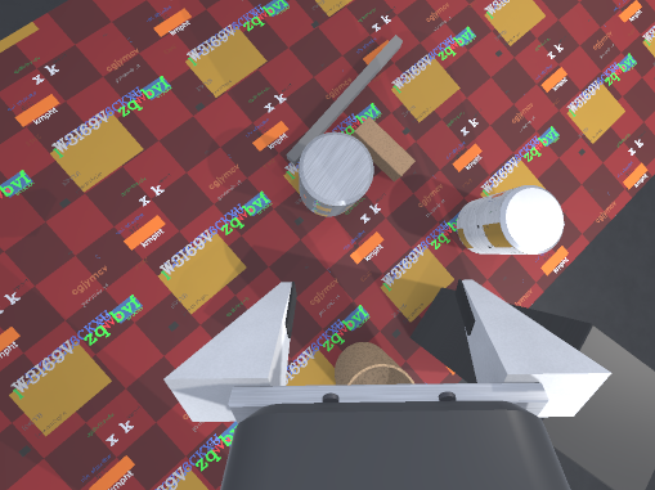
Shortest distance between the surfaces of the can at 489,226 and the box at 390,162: 9cm
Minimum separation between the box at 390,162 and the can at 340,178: 3cm
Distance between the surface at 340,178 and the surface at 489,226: 18cm
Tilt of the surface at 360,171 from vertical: 90 degrees
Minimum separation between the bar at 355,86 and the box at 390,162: 3cm
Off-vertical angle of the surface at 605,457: 90 degrees
